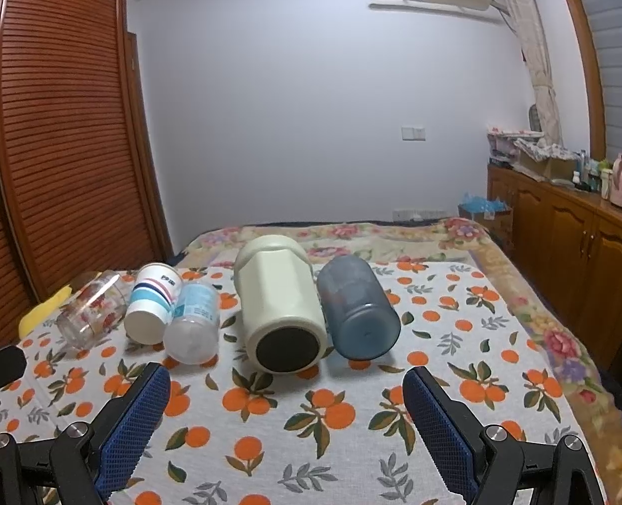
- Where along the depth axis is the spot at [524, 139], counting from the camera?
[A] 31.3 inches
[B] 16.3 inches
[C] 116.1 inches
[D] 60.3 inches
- D
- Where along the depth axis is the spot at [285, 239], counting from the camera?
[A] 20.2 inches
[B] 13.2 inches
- B
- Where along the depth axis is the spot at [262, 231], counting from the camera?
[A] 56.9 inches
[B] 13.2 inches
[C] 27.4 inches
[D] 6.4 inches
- A
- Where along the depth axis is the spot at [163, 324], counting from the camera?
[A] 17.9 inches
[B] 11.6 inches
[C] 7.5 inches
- B
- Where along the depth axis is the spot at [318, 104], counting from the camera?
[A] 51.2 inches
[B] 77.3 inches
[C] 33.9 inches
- B
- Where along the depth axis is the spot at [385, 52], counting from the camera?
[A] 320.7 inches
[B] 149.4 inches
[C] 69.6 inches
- C
